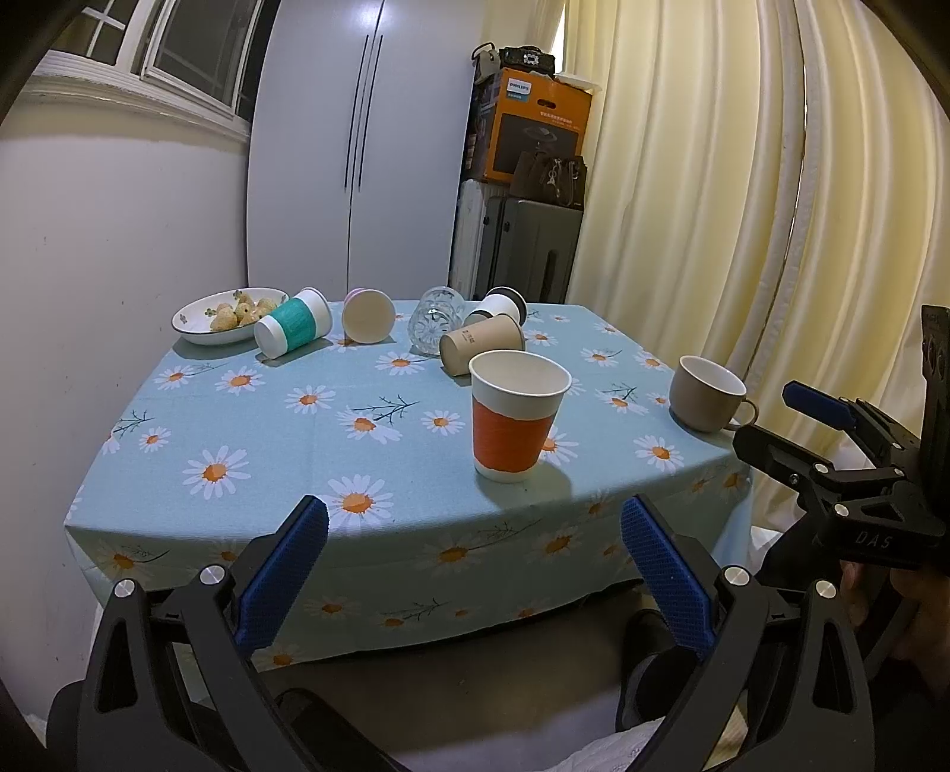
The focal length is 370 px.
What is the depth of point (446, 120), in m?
1.326
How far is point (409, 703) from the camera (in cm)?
41.4
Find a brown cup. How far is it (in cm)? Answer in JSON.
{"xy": [496, 333], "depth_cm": 42.8}
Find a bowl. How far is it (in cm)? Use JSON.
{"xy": [193, 320], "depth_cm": 46.1}
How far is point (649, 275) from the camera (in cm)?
114.7
